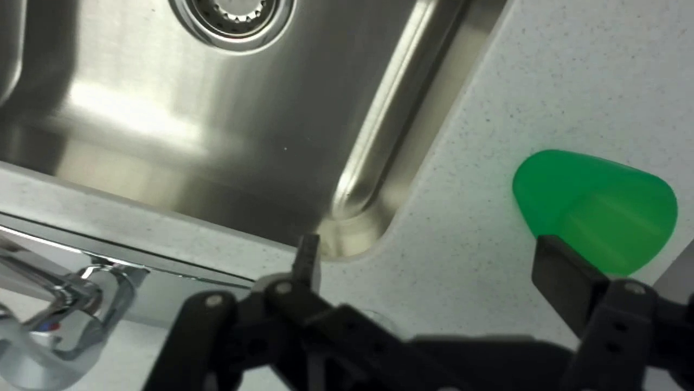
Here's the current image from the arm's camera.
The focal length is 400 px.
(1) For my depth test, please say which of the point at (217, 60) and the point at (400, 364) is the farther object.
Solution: the point at (217, 60)
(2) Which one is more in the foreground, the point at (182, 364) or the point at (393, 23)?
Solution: the point at (182, 364)
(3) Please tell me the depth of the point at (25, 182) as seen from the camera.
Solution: 28 cm
